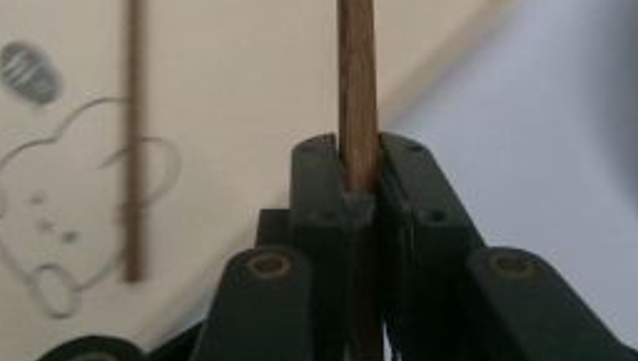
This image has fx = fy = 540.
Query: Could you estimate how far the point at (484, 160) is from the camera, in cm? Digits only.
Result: 20.4
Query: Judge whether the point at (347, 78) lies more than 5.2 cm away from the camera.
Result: Yes
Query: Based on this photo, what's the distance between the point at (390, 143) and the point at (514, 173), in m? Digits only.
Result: 0.115
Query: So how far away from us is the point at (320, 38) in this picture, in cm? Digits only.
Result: 21.0
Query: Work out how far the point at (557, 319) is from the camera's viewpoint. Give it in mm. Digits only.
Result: 63
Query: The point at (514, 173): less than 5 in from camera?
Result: No
